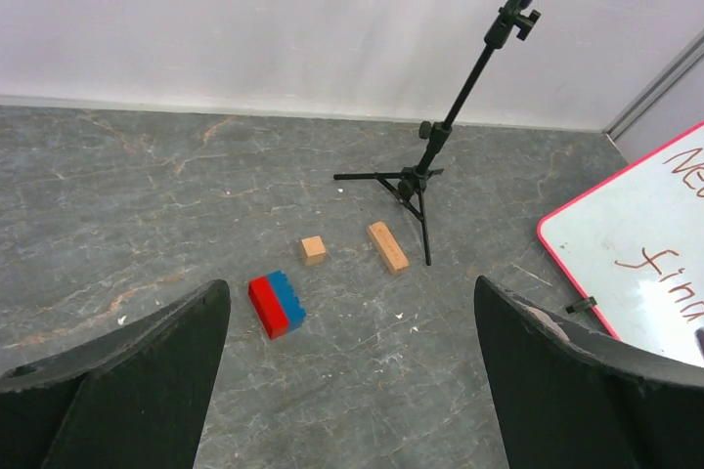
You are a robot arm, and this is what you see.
### Relative to the gripper, how far over to the left or right is the small wooden cube near (313, 248)? Use centimetres. Just the number. Positive means right.
-4.9

### What distance separates the red-and-blue brick near (281, 313) from the camera? Use centimetres. Just the number.
46.2

### Determine the left-right offset of the red-and-blue brick near (281, 313) from the fingertips. Use centimetres. Just the number. Count right as positive.
-7.9

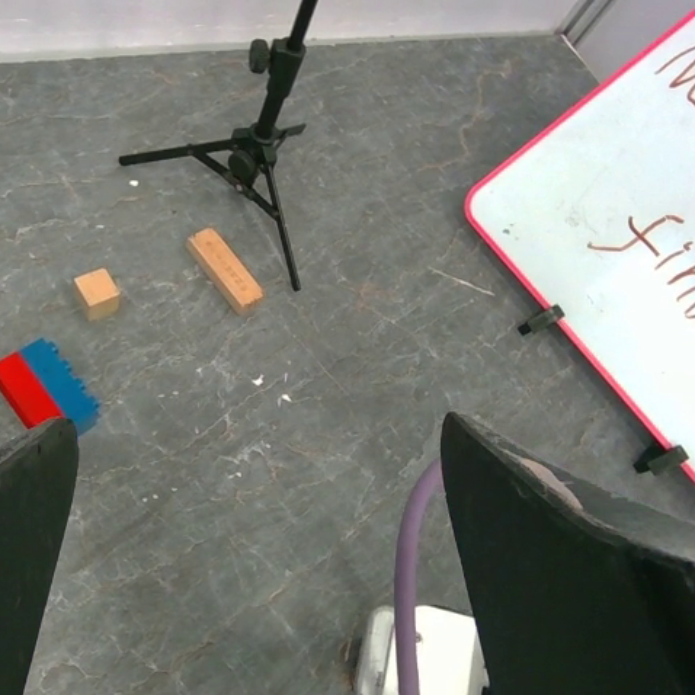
### Relative to the gripper, how far over to the left or right is the small wooden cube near (93, 284)? Use centimetres. Just the number. Positive means right.
-12.0

### What distance separates the small wooden cube near (93, 284) from the camera? Use centimetres. Just the number.
45.6

